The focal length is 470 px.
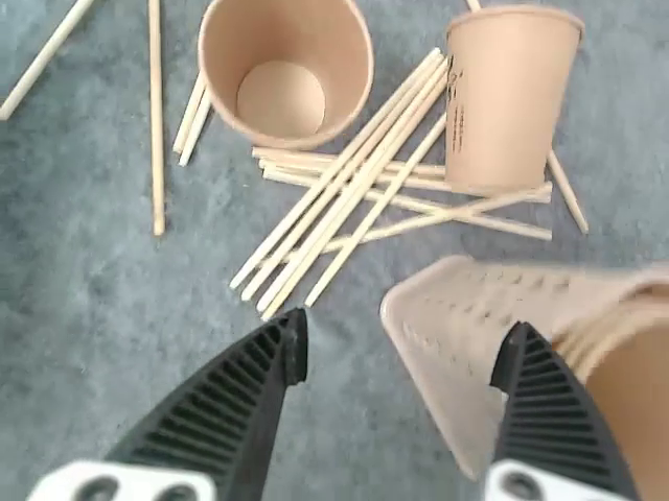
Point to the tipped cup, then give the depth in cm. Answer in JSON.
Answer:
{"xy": [511, 99], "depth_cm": 23.9}

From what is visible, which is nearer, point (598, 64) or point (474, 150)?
point (474, 150)

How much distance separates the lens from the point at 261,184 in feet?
0.935

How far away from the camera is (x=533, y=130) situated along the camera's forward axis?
243 millimetres

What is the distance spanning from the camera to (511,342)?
11.6cm

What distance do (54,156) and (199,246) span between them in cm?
9.3

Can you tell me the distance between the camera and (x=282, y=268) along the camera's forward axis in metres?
0.287

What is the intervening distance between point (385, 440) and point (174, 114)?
0.238 meters

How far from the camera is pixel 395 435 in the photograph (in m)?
0.303

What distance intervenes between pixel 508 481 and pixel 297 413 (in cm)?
23.2

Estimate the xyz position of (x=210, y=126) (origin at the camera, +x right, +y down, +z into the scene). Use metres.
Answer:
(-0.079, -0.074, 0.279)

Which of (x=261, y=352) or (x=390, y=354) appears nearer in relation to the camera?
(x=261, y=352)

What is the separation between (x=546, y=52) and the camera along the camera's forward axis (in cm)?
23.1

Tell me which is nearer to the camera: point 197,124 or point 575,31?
point 575,31

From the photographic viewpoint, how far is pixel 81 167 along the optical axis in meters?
0.267

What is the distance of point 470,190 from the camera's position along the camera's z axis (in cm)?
30.5

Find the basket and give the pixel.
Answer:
(470, 314)

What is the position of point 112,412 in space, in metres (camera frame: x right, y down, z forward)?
(-0.134, 0.093, 0.273)
